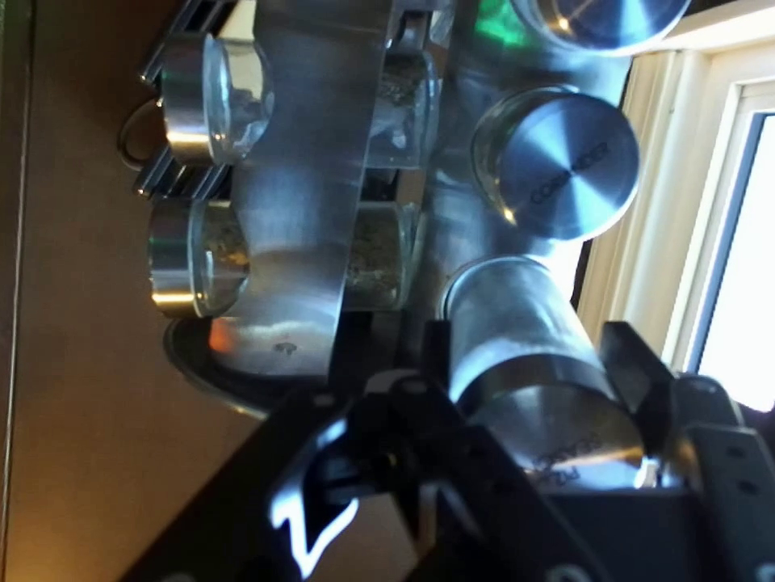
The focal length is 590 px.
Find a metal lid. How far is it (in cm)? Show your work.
Pixel: (555, 142)
Edges: (539, 235), (570, 93)
Apparent size = sqrt((570 - 539)^2 + (235 - 93)^2) = 145 px
True size ≈ 4.6 cm
Distance = focal length * true size / apparent size = 590 * 4.6 / 145 = 18.7 cm
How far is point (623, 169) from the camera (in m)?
0.195
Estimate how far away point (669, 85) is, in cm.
59.2
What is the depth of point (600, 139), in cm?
19.2
